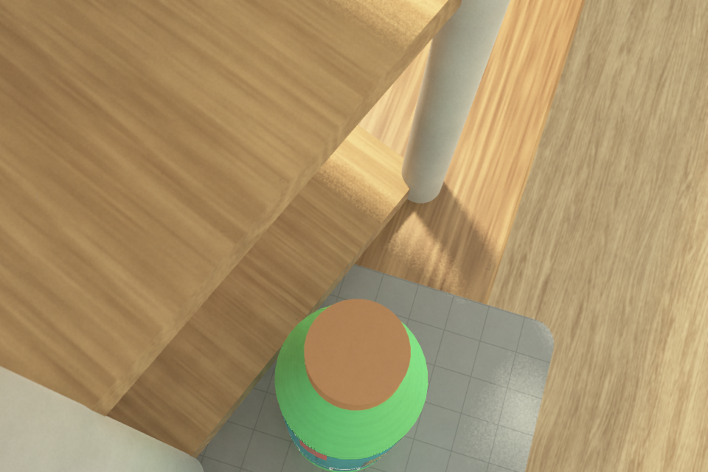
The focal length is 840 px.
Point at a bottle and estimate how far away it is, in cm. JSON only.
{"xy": [349, 383], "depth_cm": 23.2}
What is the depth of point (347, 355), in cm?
23.4
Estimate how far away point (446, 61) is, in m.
0.291
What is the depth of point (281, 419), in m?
0.381
